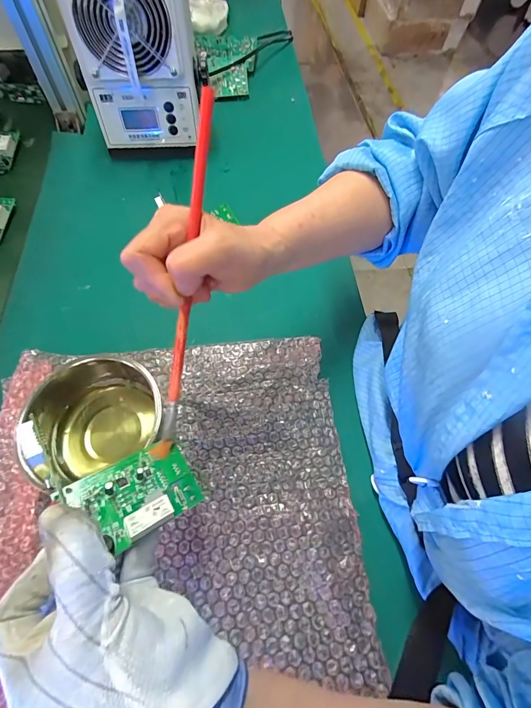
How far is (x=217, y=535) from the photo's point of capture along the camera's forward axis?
34.6 centimetres

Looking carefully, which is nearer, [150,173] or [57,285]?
[57,285]

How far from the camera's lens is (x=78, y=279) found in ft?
1.648

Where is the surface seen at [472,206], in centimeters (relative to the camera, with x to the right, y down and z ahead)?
(13.8, -9.9, 22.6)

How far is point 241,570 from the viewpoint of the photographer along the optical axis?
0.335m

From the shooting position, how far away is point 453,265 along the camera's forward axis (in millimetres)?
226

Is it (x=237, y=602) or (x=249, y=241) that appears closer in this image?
(x=249, y=241)

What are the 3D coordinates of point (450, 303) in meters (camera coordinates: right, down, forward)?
(0.119, -0.033, 0.224)

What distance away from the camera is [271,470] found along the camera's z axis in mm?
369

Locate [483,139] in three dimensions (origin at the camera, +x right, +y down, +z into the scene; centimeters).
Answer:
(13.1, -13.0, 20.2)

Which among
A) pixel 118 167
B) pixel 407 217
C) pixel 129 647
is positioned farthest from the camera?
pixel 118 167

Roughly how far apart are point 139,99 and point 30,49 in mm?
187

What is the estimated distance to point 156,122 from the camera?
0.507m

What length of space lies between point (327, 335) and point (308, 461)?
5.92 inches

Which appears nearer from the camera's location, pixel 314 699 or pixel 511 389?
pixel 511 389

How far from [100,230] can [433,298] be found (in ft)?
1.561

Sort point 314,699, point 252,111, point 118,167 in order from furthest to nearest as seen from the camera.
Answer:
point 252,111 > point 118,167 > point 314,699

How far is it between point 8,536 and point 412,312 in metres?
0.397

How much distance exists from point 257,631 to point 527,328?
31.5 cm

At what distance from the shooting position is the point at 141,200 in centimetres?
54.0

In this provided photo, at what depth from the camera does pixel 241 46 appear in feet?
2.178

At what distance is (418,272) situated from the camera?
268mm

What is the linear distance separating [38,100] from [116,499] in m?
0.752
